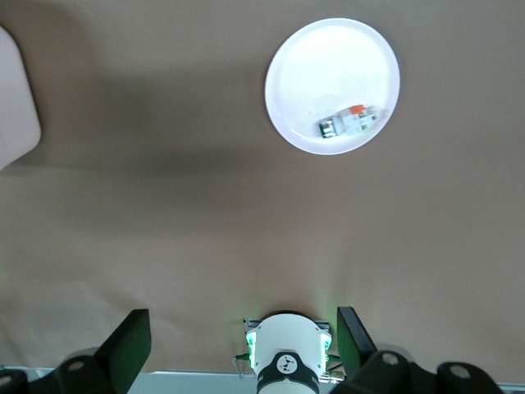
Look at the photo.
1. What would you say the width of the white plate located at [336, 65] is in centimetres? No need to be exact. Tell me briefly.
Just about 19 cm.
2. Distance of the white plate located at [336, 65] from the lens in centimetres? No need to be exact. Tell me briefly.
Somewhere near 44 cm.
